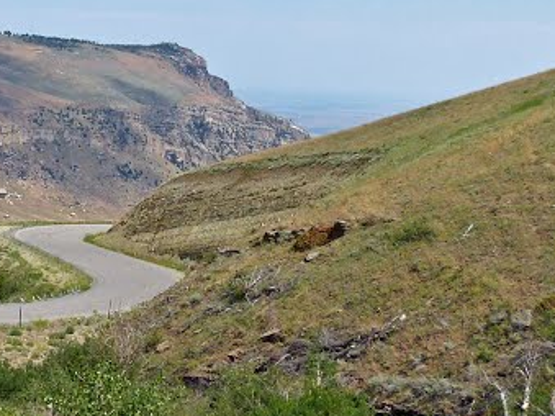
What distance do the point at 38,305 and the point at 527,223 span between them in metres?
21.8

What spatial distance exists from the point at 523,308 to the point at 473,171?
1174 cm

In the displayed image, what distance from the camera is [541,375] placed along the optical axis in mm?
18909

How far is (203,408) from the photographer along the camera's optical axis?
1809 cm

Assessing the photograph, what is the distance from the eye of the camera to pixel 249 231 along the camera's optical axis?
54.5m

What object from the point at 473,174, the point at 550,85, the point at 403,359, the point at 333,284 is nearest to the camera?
the point at 403,359

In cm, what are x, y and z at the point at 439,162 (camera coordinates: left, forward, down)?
(-470, 3793, -134)

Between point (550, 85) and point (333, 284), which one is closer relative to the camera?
point (333, 284)

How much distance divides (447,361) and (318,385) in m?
2.16

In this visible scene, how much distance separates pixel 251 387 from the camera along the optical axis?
63.4ft

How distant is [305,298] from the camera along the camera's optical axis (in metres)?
26.1

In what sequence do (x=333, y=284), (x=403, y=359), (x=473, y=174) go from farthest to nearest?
(x=473, y=174) > (x=333, y=284) > (x=403, y=359)

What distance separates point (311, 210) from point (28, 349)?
11.2 meters

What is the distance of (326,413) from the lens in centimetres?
1655

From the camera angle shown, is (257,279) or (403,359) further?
(257,279)

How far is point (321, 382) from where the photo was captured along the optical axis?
20.5 metres

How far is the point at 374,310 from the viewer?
2398 cm

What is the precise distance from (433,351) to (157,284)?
29.7 m

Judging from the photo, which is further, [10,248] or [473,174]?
[10,248]

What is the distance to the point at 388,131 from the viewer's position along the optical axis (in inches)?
2768

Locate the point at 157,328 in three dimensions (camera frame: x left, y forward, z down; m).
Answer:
(2.72, 28.79, 2.73)

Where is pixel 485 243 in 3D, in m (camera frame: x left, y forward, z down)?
(-4.11, 26.00, 0.69)

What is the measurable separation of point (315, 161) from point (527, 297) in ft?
149
